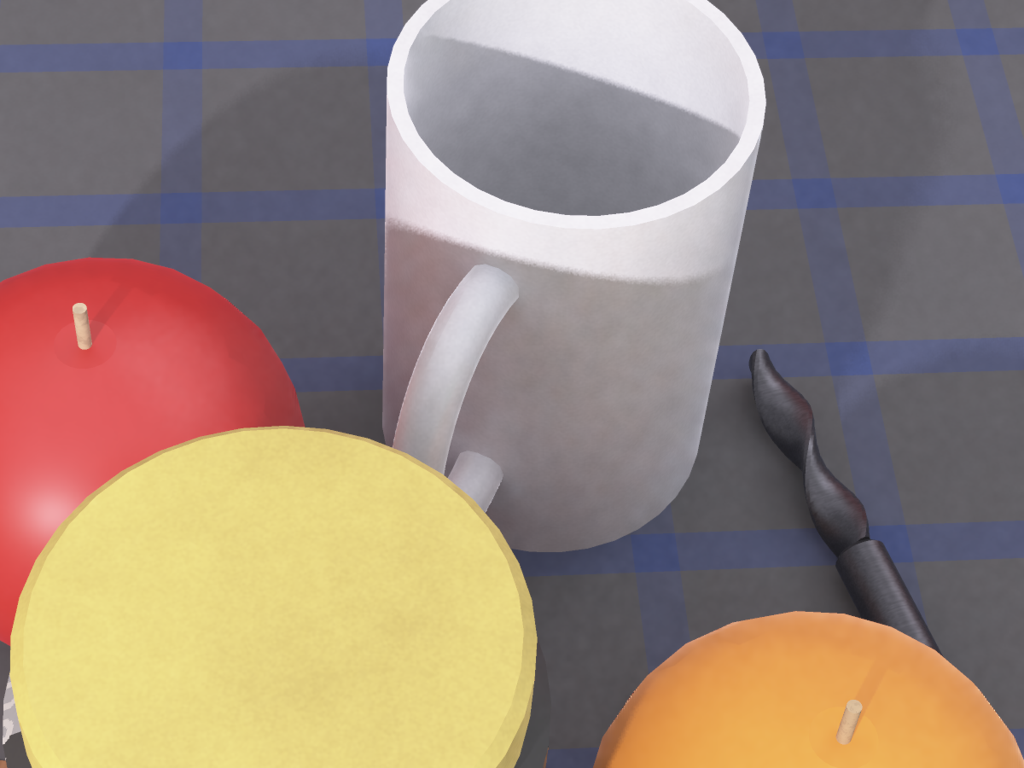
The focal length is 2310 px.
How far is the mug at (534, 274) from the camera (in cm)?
44.6
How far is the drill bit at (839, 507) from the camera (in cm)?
46.2
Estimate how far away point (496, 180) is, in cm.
48.0
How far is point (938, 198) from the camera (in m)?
0.543
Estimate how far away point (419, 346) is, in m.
0.443
